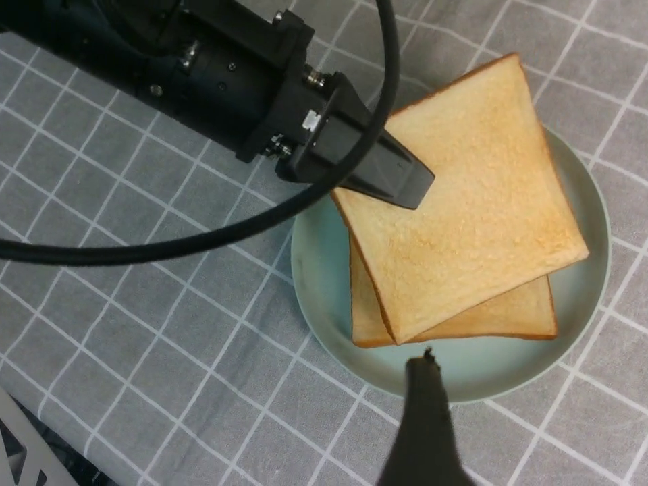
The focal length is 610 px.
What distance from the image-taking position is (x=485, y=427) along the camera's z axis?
0.35 m

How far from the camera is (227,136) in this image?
27.9 cm

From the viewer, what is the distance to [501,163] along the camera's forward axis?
1.129 ft

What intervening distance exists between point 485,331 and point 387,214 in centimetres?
8.7

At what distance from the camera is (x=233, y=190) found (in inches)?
17.29

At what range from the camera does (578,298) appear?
13.68 inches

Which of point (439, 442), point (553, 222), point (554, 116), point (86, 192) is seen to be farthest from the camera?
point (86, 192)

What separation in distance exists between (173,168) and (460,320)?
24.1 centimetres

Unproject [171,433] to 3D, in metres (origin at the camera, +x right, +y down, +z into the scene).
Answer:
(-0.102, 0.128, 0.408)

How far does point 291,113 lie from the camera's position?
259 millimetres

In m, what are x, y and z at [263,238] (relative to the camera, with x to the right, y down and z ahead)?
(-0.042, -0.003, 0.423)

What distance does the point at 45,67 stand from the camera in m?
0.52

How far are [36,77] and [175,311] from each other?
0.25 m

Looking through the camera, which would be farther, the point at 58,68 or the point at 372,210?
the point at 58,68

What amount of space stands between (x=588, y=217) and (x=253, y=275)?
0.21m

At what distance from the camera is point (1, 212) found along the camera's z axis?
49.8cm

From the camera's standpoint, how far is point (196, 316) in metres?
0.42

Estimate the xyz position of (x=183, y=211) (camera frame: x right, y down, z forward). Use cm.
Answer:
(-10.2, -2.3, 44.7)

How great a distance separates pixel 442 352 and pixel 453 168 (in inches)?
4.32

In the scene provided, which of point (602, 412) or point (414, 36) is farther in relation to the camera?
point (414, 36)

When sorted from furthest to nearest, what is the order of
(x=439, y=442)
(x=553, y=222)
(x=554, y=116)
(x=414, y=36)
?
(x=414, y=36), (x=554, y=116), (x=553, y=222), (x=439, y=442)

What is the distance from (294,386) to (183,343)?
88 mm

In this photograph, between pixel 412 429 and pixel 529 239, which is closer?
pixel 412 429
